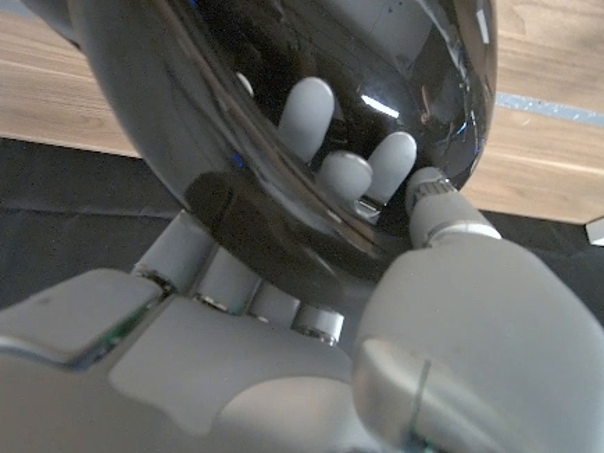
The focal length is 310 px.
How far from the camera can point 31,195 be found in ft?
1.826

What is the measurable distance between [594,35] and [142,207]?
679 mm

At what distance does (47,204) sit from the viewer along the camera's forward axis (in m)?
0.556

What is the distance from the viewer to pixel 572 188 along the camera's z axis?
23.99 inches

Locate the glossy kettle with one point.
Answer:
(308, 109)

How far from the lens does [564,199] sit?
2.123 feet

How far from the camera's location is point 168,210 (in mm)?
584

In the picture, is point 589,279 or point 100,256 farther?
point 589,279

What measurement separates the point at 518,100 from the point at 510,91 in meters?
0.024

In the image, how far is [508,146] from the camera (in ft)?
1.684

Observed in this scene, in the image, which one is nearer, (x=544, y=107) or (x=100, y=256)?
(x=544, y=107)

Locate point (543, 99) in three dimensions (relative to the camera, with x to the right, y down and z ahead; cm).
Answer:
(32.5, -15.7, 42.6)

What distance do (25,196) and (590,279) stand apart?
45.63 inches

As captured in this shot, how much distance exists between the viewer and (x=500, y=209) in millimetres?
694

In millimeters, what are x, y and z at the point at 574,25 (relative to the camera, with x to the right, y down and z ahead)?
(290, -197, 342)

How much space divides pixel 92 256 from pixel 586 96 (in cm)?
78.2

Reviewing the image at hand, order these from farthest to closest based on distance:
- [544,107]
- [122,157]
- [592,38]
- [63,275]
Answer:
[122,157] → [63,275] → [544,107] → [592,38]

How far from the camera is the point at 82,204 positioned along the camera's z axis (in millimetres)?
564
